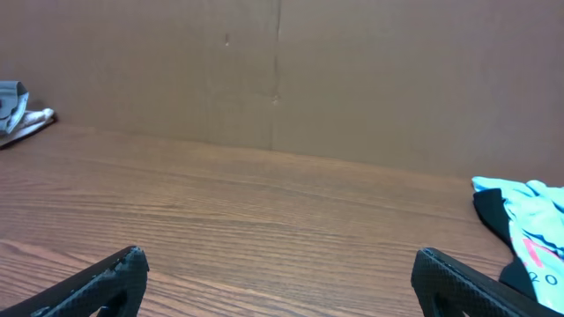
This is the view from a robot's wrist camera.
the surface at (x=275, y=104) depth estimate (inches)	23.5
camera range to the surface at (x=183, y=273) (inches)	12.5
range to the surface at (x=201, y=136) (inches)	26.0
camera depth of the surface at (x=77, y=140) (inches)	24.6
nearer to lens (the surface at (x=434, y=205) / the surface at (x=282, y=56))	surface at (x=434, y=205)
